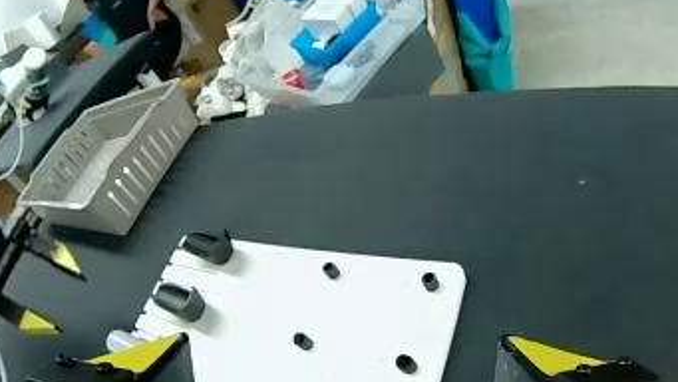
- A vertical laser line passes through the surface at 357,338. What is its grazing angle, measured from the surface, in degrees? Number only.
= 89
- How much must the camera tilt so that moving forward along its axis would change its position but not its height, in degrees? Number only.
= 42
